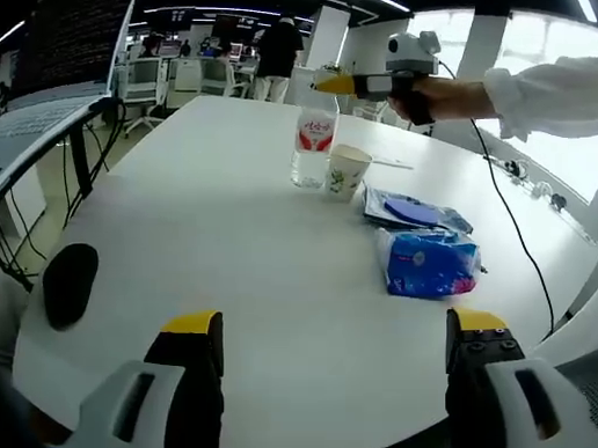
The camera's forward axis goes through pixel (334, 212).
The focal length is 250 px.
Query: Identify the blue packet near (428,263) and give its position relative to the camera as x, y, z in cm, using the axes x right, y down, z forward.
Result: (12.1, 7.4, 29.4)
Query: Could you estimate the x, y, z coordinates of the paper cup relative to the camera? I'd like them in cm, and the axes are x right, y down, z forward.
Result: (2.2, -7.0, 37.9)
